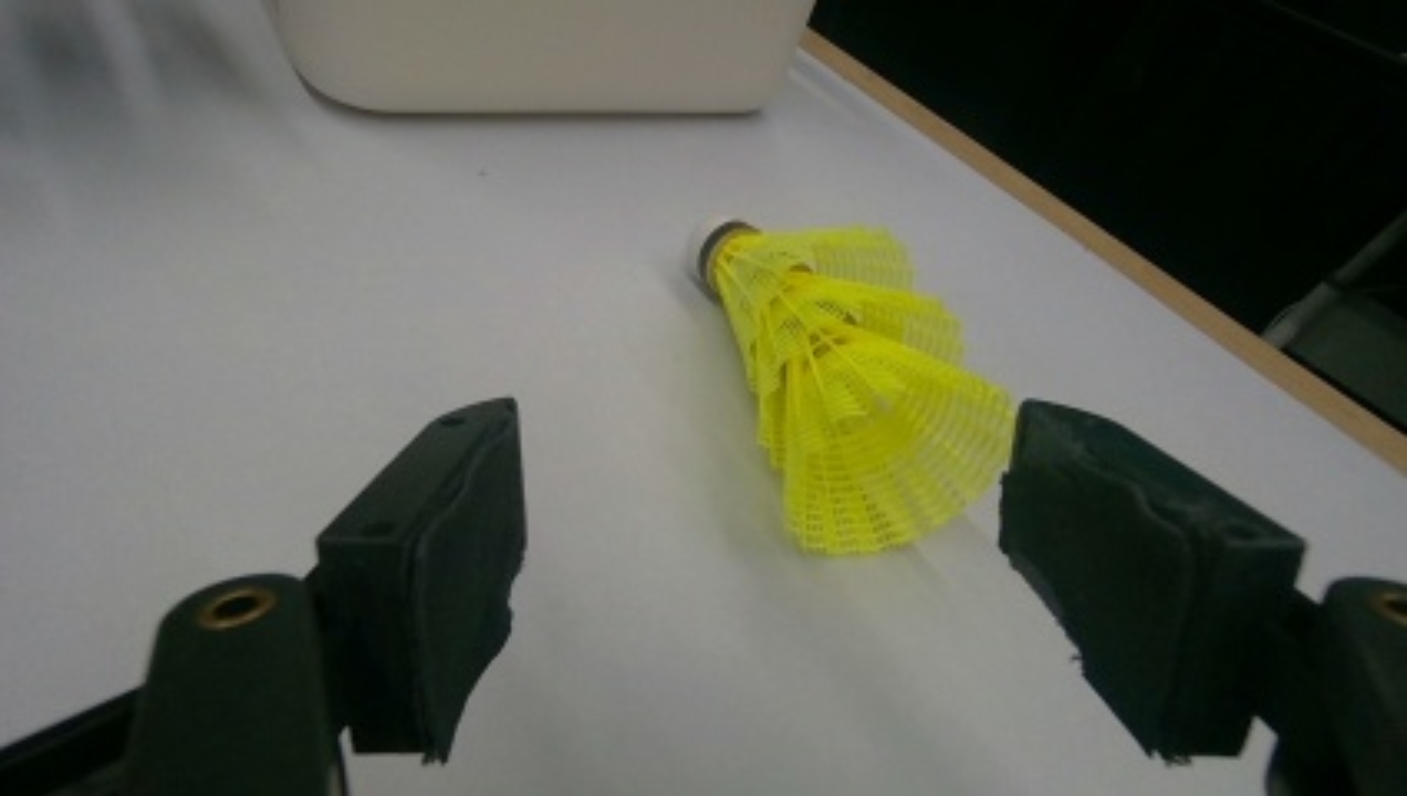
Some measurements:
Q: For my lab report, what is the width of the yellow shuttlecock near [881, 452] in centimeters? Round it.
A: 6 cm
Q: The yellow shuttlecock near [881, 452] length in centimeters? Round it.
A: 10 cm
